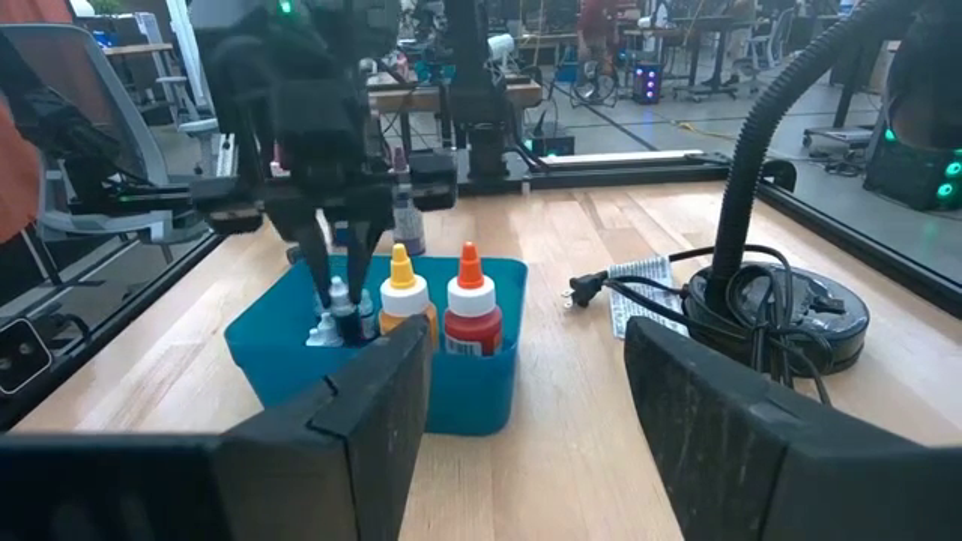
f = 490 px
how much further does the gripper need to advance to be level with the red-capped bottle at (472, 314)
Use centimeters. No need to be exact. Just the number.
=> 15
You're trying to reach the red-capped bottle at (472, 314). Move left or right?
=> left
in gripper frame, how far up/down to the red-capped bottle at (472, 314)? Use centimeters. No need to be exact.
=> down by 6
